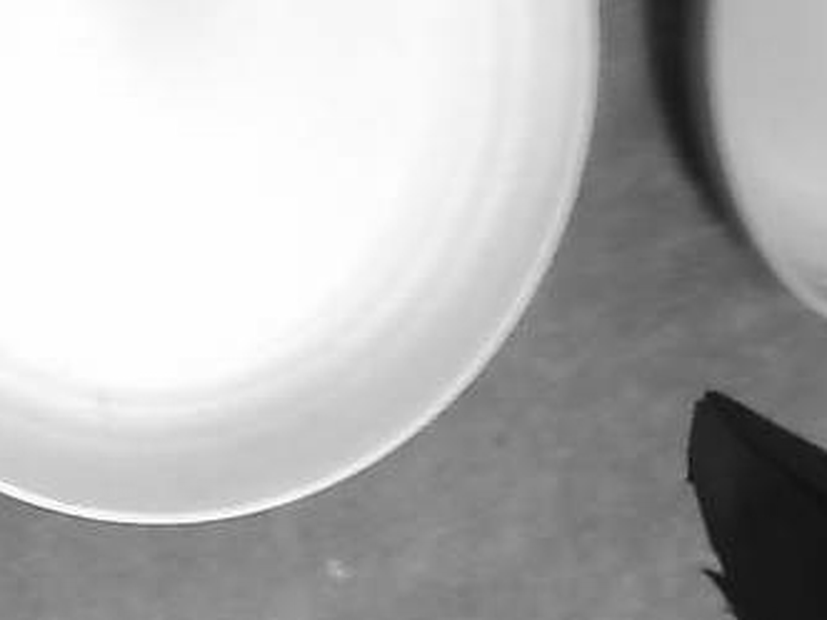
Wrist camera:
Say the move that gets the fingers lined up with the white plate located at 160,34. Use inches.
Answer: Left by 1.1 in / up by 0.3 in.
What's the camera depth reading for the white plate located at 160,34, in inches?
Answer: 10.2 in.
